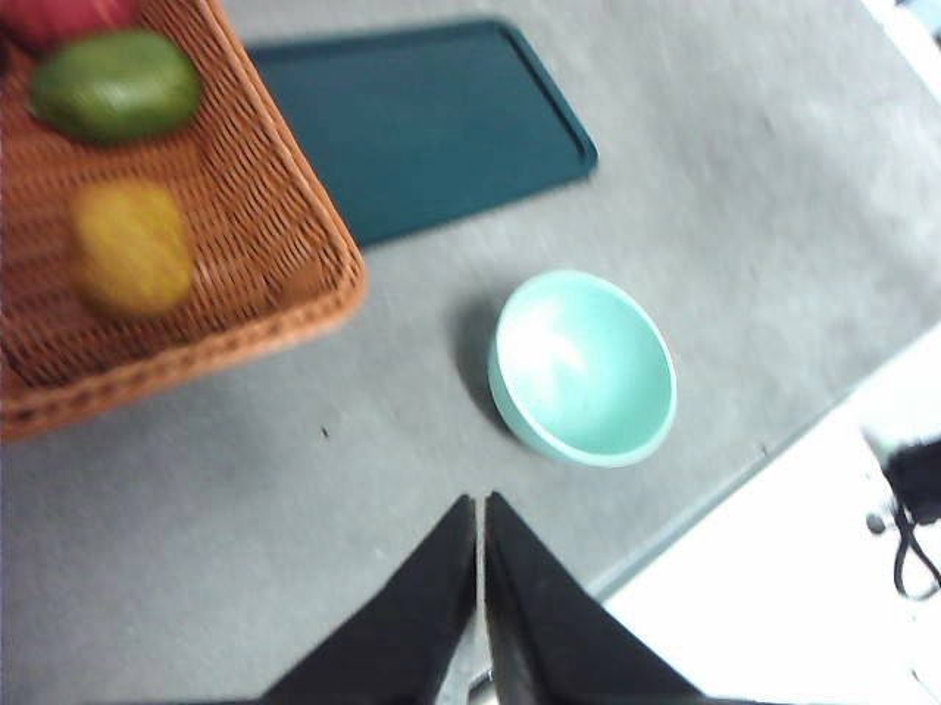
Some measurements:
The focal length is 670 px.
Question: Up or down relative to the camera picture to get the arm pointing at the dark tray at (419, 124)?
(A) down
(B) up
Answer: B

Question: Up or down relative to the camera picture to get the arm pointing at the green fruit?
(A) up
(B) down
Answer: A

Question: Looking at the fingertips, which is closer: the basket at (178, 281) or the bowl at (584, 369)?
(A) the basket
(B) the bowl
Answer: A

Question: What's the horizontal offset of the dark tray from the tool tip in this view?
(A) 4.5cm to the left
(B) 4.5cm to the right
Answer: A

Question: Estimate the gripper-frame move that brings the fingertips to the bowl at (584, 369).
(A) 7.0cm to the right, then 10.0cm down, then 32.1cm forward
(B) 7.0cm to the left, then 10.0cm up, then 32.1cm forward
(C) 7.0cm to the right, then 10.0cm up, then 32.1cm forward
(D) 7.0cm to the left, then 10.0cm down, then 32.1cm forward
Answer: A

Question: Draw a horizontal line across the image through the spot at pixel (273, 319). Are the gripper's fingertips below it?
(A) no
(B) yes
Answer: B

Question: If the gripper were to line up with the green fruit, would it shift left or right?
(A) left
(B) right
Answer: A

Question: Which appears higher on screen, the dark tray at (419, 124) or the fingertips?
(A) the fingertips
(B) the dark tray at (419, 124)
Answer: B

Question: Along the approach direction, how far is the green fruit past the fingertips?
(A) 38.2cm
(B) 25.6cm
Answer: B

